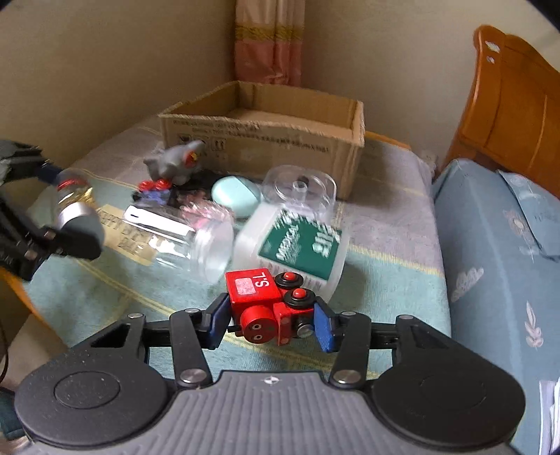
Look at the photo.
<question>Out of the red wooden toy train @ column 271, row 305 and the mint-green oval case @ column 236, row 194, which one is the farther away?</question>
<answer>mint-green oval case</answer>
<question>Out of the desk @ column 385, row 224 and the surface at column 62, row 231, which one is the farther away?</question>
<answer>desk @ column 385, row 224</answer>
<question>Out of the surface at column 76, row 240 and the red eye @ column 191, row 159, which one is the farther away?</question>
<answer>red eye @ column 191, row 159</answer>
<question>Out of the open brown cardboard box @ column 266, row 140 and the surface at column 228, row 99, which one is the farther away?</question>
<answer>surface at column 228, row 99</answer>
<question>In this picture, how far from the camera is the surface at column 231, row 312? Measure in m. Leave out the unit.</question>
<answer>0.127</answer>
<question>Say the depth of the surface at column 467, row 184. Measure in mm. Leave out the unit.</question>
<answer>650</answer>
